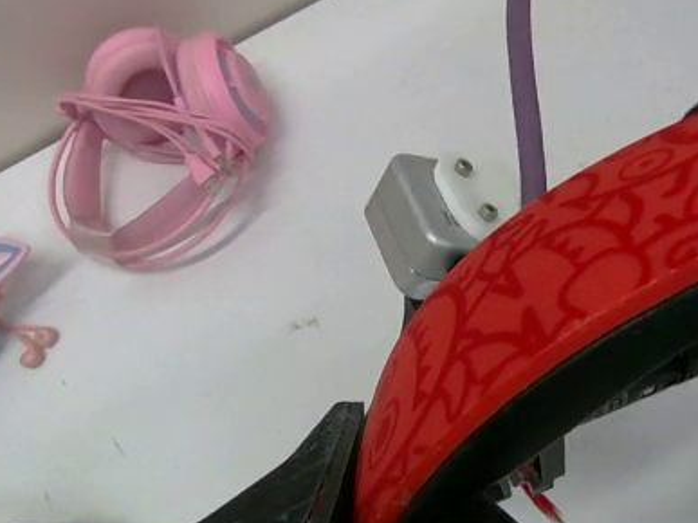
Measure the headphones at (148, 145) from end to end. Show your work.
Physical size ~ 21.1 cm
Opposite edges: (90, 255), (209, 33)
Size in the image = sqrt((209 - 90)**2 + (255 - 33)**2) = 252 px
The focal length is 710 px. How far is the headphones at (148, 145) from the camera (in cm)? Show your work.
Depth = focal length * physical size / size in the image = 710 * 21.1 / 252 = 59.4 cm
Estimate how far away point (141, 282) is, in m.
0.615
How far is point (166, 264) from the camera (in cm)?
62.1
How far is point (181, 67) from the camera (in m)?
0.581
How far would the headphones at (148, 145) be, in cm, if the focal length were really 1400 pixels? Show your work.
Depth = focal length * physical size / size in the image = 1400 * 21.1 / 252 = 117.2 cm
